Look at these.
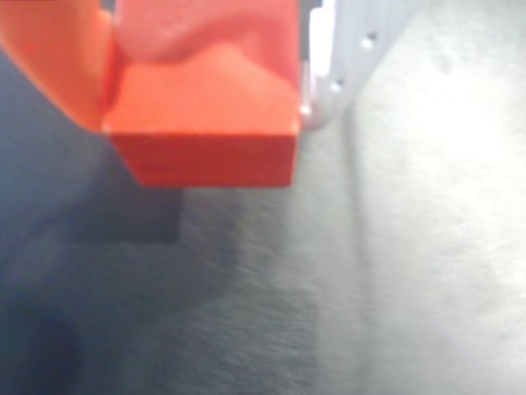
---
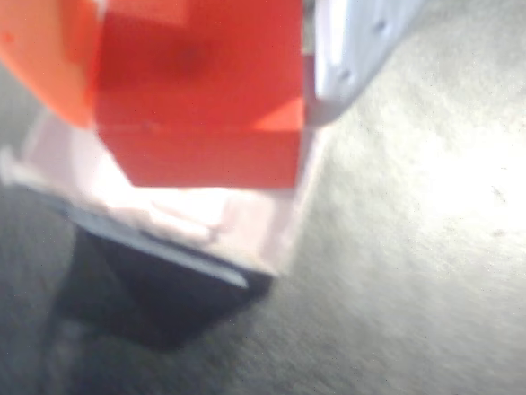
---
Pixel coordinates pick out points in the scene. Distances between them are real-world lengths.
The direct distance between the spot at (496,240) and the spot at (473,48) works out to 6 centimeters.
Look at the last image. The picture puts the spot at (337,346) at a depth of 14 centimeters.
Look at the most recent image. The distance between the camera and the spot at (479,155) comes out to 15 centimeters.
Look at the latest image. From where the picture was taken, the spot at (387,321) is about 14 centimeters away.
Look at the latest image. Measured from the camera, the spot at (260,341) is 14 centimeters away.
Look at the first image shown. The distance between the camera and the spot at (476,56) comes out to 12 centimeters.
